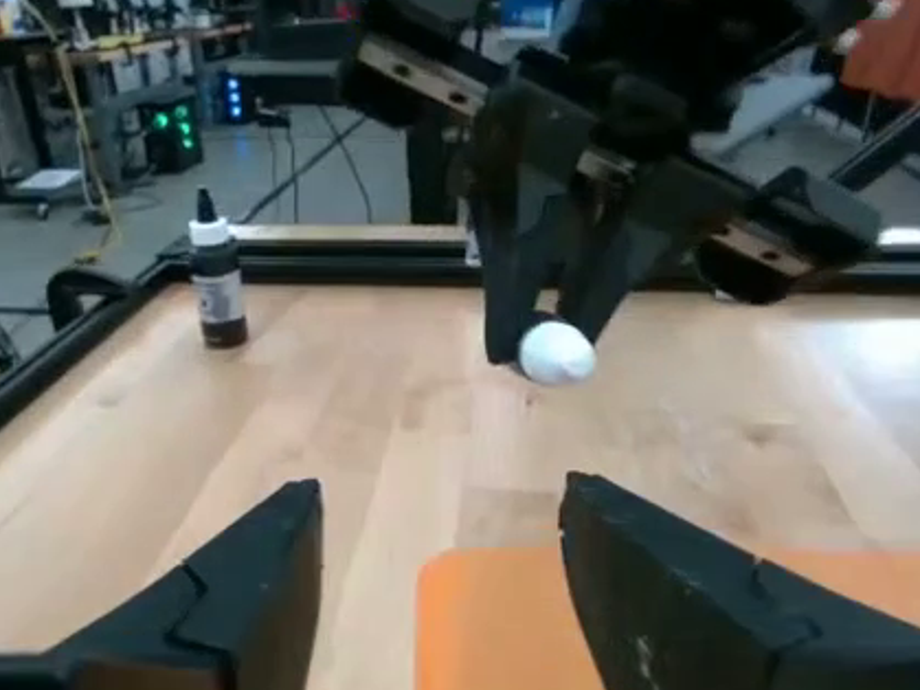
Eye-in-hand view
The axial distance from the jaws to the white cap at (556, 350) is 3 inches.
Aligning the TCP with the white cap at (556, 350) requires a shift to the right.
